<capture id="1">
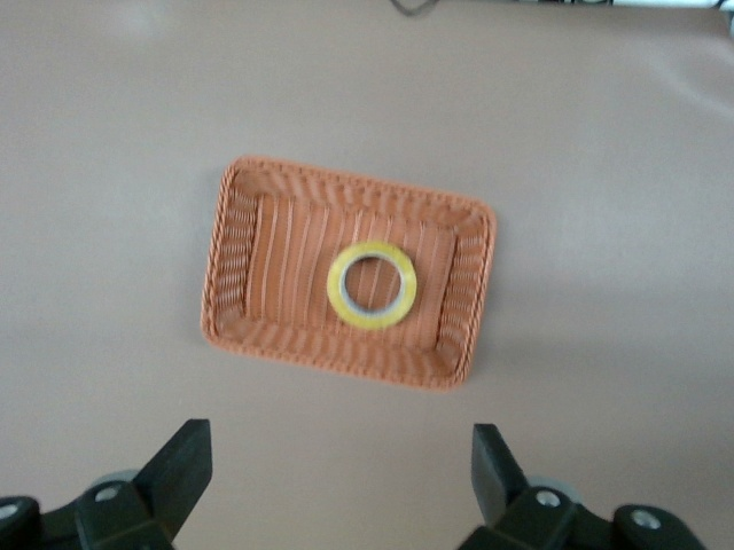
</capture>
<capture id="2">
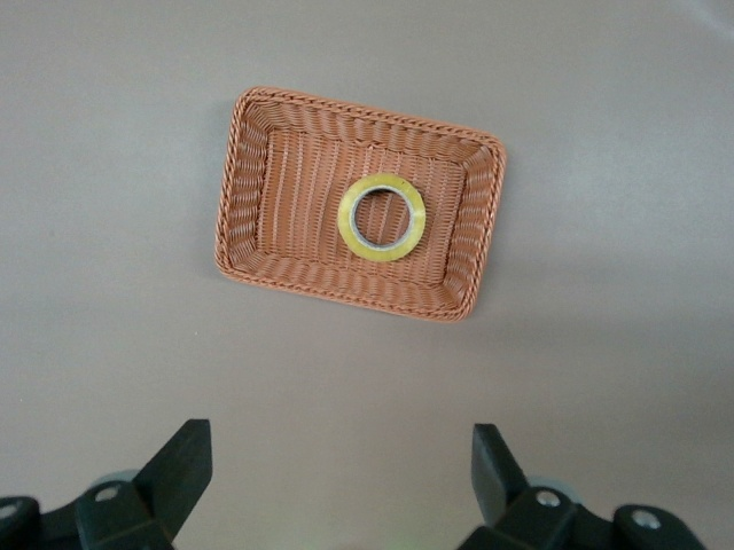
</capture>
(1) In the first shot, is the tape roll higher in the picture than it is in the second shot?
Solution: No
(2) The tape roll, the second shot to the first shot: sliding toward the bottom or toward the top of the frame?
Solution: Toward the bottom
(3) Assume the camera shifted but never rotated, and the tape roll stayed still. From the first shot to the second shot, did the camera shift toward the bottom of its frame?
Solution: Yes
